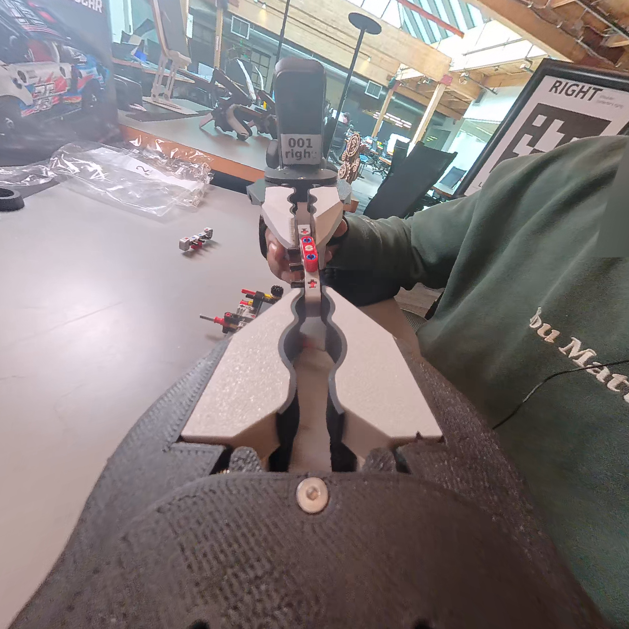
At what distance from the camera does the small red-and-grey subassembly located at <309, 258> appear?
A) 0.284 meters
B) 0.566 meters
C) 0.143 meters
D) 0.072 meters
C
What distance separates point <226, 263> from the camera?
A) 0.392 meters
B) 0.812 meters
A
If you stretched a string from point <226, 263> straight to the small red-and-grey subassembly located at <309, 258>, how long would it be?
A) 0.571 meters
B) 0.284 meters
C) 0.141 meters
B
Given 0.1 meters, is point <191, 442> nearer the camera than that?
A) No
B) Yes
B
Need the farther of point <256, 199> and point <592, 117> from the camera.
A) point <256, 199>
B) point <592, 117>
B
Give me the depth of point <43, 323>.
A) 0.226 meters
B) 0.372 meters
A
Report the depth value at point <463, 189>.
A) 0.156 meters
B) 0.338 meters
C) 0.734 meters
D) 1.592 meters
C
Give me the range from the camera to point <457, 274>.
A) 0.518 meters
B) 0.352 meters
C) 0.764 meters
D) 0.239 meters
B
